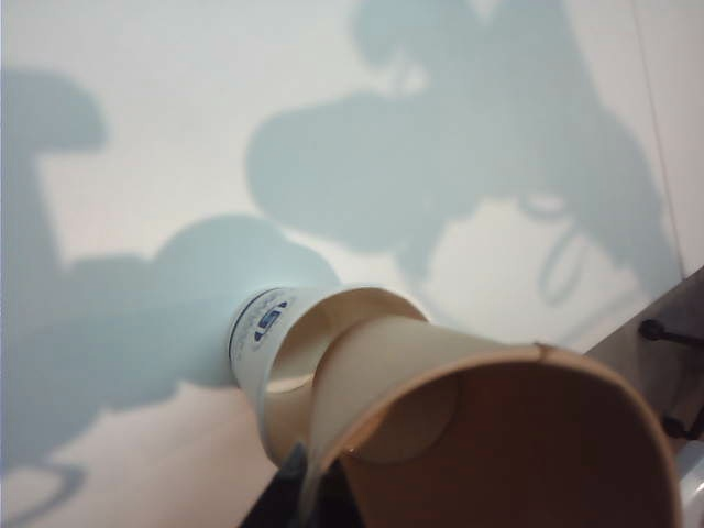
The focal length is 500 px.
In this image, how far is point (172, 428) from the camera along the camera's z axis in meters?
0.227

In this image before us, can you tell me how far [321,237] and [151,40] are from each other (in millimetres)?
115

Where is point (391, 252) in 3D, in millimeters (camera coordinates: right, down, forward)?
(17, -7, 279)

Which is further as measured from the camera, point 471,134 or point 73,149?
point 471,134

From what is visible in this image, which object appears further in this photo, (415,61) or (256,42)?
(415,61)

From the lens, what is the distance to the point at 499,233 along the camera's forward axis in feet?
1.048

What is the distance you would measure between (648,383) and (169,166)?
203.7 centimetres

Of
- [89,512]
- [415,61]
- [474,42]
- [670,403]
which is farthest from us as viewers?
[670,403]

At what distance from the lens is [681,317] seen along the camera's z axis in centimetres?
189.7

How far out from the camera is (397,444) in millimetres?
184

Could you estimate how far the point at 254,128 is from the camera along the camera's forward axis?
0.774 ft

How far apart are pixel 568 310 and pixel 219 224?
25.4 cm

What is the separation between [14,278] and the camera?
0.194 meters

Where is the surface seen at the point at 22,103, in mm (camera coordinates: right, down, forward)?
(-129, -62, 191)

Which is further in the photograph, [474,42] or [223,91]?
[474,42]

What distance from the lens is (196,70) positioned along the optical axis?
221 mm

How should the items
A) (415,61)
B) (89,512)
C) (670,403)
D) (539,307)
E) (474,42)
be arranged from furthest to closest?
(670,403) → (539,307) → (474,42) → (415,61) → (89,512)

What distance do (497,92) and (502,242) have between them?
0.305 feet

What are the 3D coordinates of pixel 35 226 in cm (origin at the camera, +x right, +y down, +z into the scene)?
(-12.7, -1.5, 19.6)

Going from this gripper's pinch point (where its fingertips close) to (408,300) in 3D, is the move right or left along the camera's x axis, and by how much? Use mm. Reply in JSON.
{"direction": "right", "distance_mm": 35}

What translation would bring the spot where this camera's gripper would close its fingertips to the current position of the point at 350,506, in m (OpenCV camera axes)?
(0.007, 0.000, -0.015)

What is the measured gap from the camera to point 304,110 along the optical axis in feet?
0.811

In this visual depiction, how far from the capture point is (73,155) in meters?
0.200

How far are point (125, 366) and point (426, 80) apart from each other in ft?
0.699

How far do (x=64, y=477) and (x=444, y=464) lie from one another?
15.7 centimetres

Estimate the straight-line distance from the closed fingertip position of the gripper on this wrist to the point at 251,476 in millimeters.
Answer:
173

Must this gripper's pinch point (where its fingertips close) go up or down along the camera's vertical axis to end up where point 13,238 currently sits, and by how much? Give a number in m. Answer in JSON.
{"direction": "up", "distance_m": 0.048}
